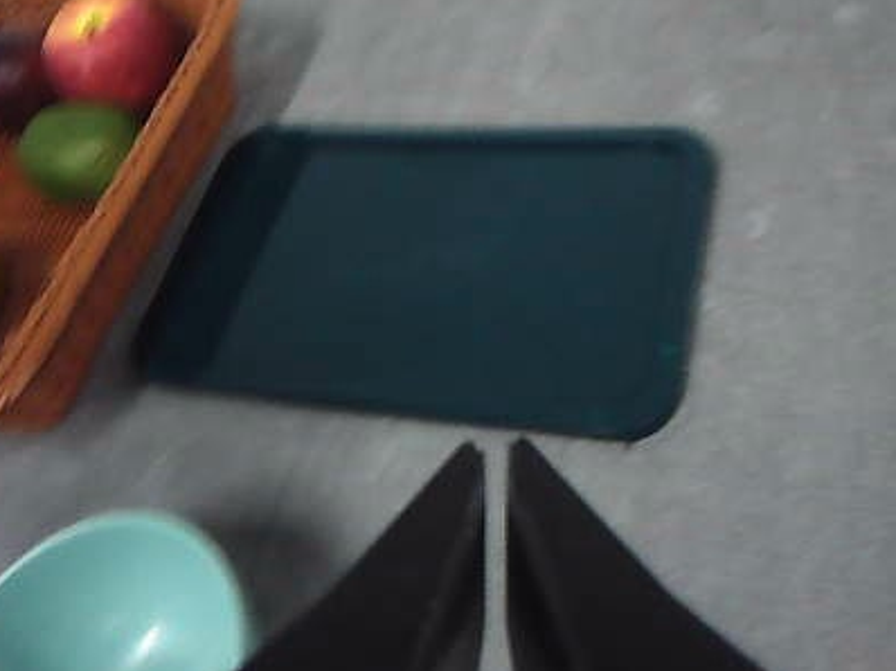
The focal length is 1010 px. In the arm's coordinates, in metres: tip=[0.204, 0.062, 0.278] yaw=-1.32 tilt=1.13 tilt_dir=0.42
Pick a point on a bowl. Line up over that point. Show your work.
Bowl: pixel (115, 627)
Spot straight below the gripper: below the picture
Gap right in the picture ≈ -0.231 m
Gap up in the picture ≈ 0.089 m
Picture right, in the arm's axes = (cos(yaw), sin(yaw)) = (cos(-1.32), sin(-1.32)) = (0.248, -0.969)
Picture up, in the arm's axes = (-sin(yaw), cos(yaw)) = (0.969, 0.248)
Move = gap right × picture right + gap up × picture up = -0.231 × (0.248, -0.969) + 0.089 × (0.969, 0.248) = (0.029, 0.246) m
Goal = tip + move = (0.204, 0.062) + (0.029, 0.246) = (0.233, 0.308) m
Distance to move = √(0.029² + 0.246²) = 0.248 m
Already lined up (within 0.02 m)? 0.248 ≥ 0.02, so no
